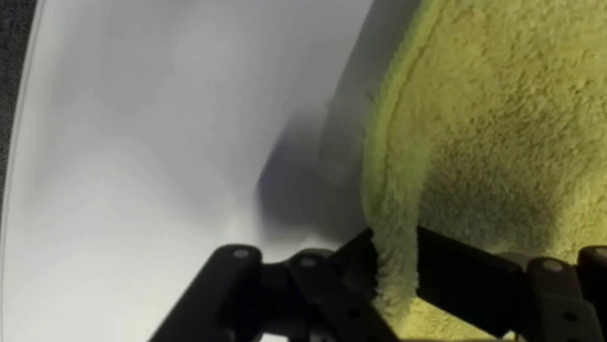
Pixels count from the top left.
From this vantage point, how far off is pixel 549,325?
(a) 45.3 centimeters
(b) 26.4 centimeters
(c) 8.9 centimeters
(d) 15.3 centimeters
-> (c) 8.9 centimeters
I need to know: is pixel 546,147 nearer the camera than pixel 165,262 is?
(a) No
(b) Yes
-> (b) Yes
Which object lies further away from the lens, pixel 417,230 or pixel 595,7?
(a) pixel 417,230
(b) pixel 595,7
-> (a) pixel 417,230
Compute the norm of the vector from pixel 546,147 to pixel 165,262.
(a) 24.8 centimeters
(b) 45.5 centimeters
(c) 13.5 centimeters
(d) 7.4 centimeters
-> (c) 13.5 centimeters
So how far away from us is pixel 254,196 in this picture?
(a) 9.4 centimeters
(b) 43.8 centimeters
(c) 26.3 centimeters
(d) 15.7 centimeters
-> (d) 15.7 centimeters
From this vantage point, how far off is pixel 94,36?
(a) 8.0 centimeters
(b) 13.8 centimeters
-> (b) 13.8 centimeters
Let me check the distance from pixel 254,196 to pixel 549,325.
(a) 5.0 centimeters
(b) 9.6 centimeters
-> (b) 9.6 centimeters
